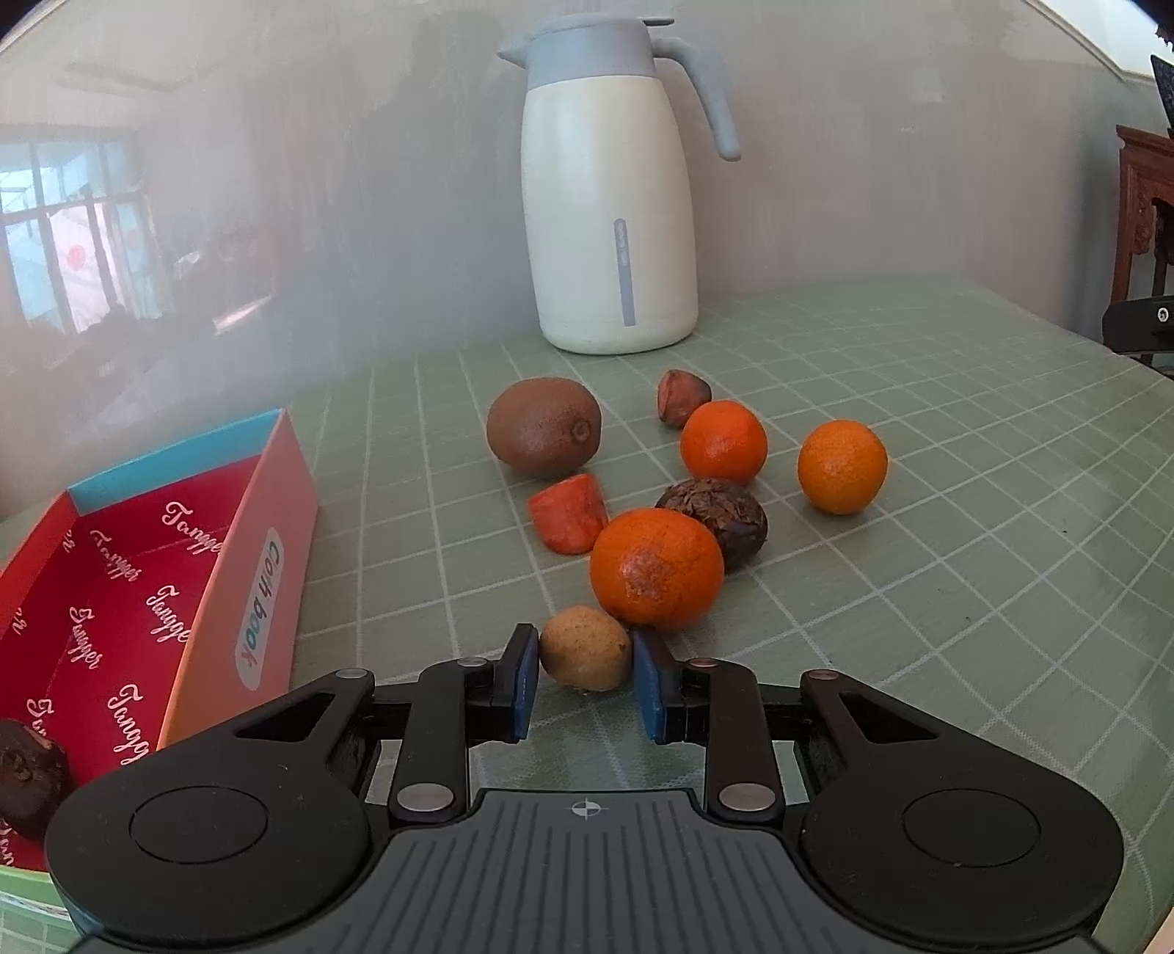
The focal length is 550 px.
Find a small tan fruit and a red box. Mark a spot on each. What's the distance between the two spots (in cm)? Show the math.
Small tan fruit: pixel (585, 648), depth ≈ 13.4 cm
Red box: pixel (265, 529), depth ≈ 18.0 cm
Difference in the image plane ≈ 12.3 cm
Depth difference = 18.0 - 13.4 = 4.6 cm
Total distance = sqrt(difference in the image plane^2 + depth difference^2) = sqrt(12.3^2 + 4.6^2) = 13.1 cm
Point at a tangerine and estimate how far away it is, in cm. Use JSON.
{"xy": [655, 569], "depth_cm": 15.1}
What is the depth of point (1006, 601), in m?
0.16
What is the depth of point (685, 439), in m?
0.23
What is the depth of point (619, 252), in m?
0.34
